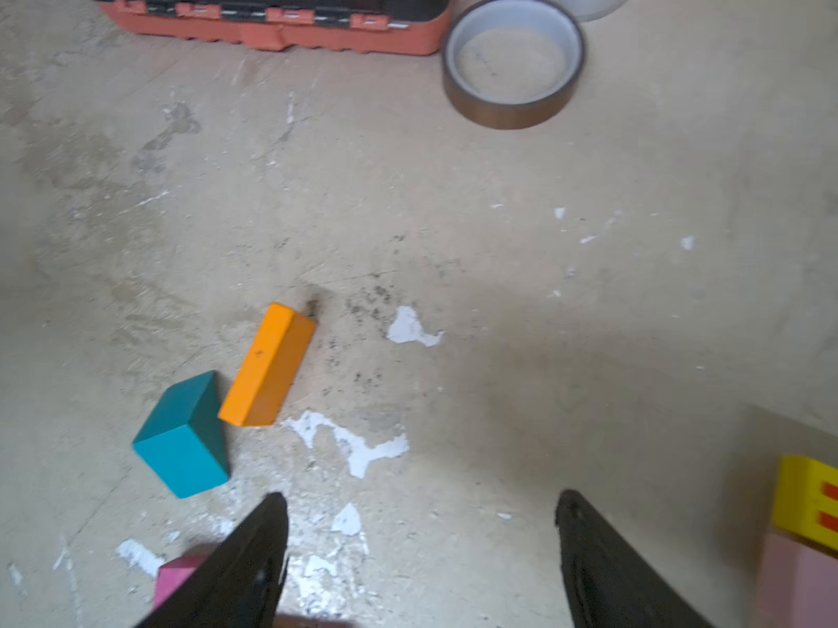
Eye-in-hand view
**Question:** Which side should I shove the pink block at (813, 592) from, left or right, so it slides out of the frame across the closer side edge?
**Answer:** left

**Question:** If the robot's leftward approach in the camera view was meant to end in line with the pink block at (813, 592), which error did it make, stopped short or overshot?
**Answer:** overshot

